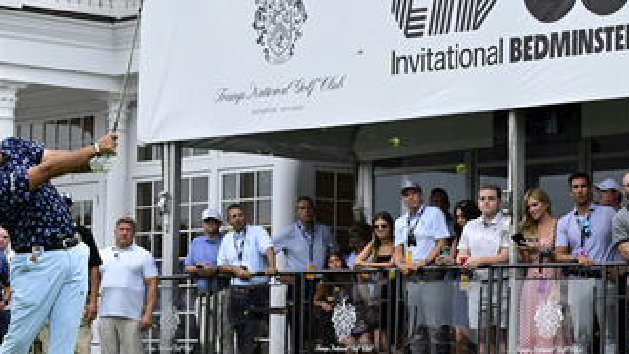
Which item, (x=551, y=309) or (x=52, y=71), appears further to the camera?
(x=52, y=71)

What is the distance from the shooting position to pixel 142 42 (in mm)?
19800

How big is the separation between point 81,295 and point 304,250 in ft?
25.2

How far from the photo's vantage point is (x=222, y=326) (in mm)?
18423

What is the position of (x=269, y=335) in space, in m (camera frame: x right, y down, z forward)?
(-0.37, 1.30, 17.87)

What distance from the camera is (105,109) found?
2438 centimetres

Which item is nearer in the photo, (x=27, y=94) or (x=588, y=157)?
(x=588, y=157)

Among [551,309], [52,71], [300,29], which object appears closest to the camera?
[551,309]

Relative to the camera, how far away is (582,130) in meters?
17.8

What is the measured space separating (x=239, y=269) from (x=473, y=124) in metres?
2.42

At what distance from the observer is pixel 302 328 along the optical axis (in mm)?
17465

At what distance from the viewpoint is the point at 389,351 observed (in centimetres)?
1669

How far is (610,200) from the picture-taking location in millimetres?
16206

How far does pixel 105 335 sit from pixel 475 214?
370 centimetres

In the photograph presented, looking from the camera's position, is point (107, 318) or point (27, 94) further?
point (27, 94)

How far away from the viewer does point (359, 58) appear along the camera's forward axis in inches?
698

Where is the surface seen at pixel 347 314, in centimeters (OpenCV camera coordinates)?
(26, 108, 1708)

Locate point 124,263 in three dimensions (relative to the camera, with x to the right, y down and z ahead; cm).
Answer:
(-166, 76, 1917)

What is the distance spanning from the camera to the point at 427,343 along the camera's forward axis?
1638cm

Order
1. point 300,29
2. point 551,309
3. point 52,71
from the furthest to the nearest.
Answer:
point 52,71 → point 300,29 → point 551,309

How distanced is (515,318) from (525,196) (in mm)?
1287

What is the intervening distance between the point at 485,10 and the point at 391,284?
2.21 m

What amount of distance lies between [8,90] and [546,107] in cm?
832
